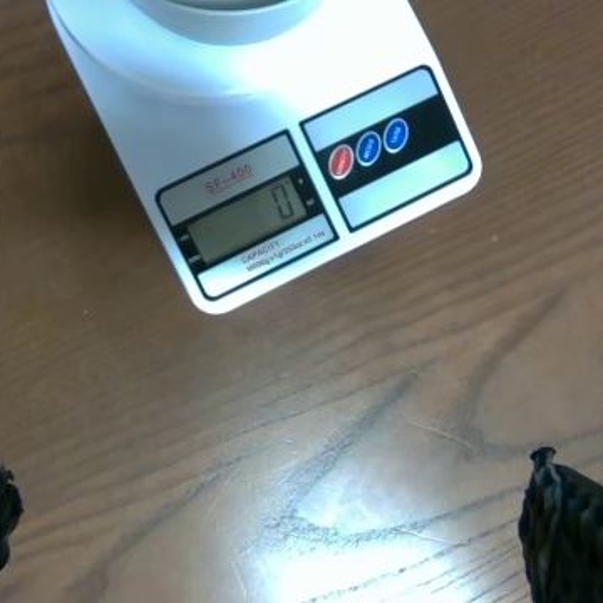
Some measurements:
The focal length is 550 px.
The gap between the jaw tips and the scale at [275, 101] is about 195 millimeters.
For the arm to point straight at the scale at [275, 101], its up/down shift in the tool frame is 46 millimeters up.
